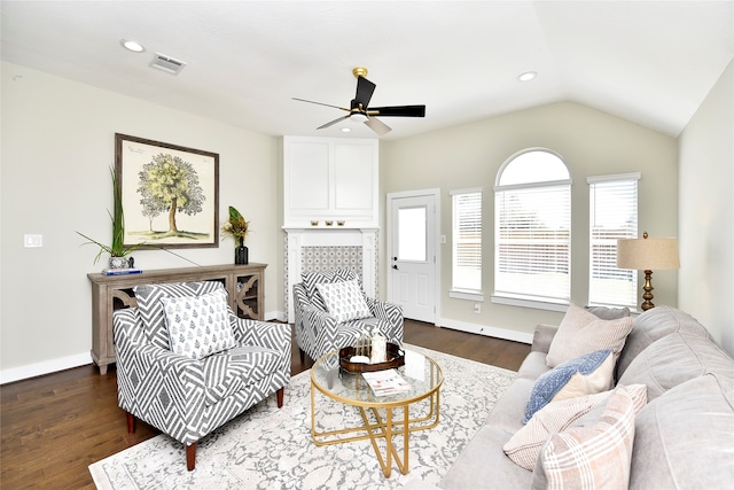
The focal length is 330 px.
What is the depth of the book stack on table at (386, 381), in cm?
203.8
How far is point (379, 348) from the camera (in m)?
2.293
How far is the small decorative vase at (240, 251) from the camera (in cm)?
457.8
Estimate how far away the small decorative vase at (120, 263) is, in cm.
348.0
